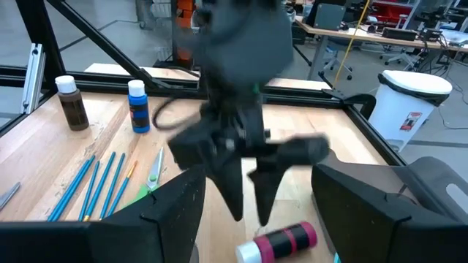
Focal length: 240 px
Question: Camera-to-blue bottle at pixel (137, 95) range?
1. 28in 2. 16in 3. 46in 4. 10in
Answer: 2

